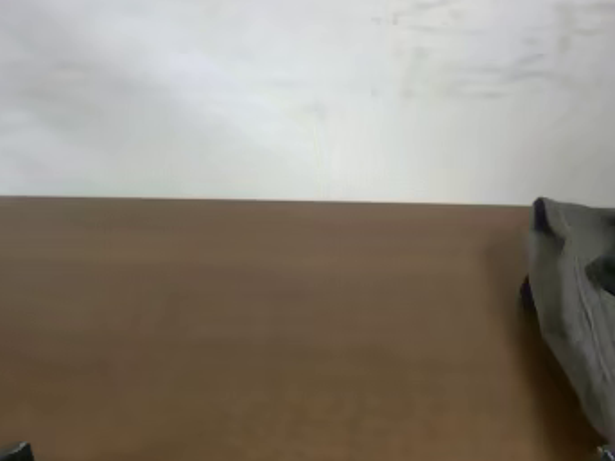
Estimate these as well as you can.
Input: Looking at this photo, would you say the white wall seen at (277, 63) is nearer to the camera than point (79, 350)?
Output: no
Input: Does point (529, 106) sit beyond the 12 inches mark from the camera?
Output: yes
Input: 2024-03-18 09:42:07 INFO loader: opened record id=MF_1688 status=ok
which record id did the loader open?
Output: MF_1688
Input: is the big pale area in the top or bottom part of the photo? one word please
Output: top
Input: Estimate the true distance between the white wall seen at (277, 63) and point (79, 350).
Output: about 13.0 inches
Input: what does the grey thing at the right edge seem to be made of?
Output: it looks like it's made of fabric.
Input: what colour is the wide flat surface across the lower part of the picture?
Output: brown
